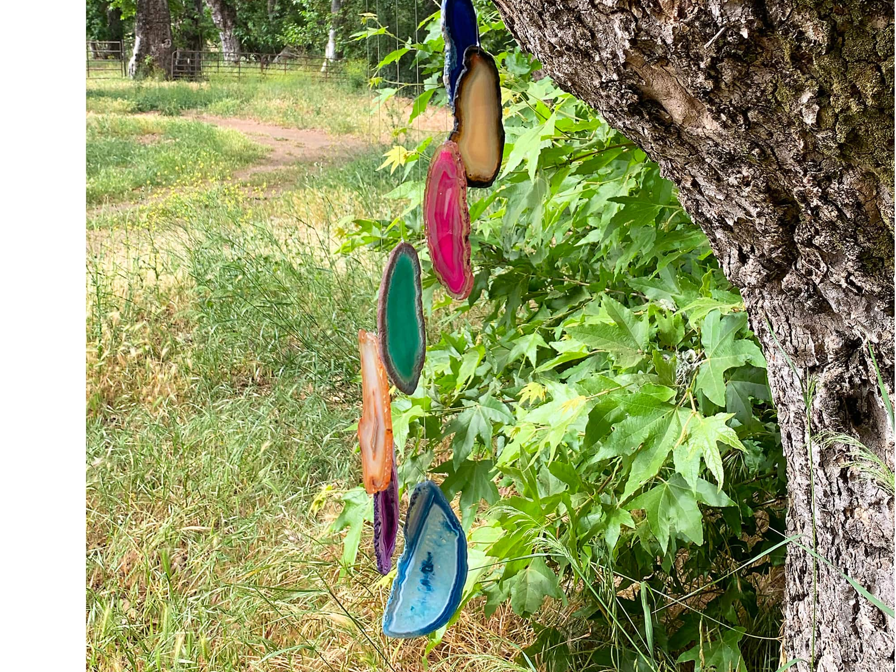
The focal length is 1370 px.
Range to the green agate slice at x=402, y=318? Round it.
79 cm, roughly.
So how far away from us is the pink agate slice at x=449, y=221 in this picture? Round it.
I'd say 83 cm.
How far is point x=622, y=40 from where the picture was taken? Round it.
Around 80 cm.
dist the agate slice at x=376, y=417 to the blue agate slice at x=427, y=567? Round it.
About 10 cm, straight-line.
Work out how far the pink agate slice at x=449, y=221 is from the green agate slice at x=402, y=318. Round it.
Somewhere around 7 cm.
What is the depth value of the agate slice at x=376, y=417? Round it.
It's about 77 cm away.
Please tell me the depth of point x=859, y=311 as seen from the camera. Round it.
Around 84 cm.
